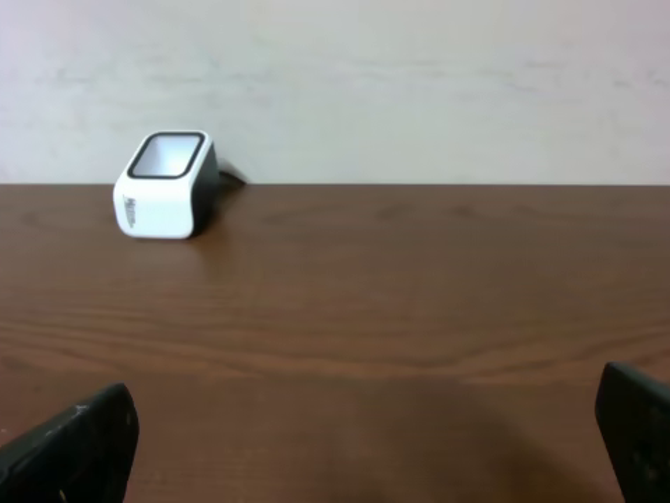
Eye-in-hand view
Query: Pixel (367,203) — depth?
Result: 564 millimetres
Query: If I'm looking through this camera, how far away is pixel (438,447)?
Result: 272 millimetres
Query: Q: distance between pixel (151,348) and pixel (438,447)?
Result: 225 millimetres
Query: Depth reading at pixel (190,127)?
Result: 597 millimetres
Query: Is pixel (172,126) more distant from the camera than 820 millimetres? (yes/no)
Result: No
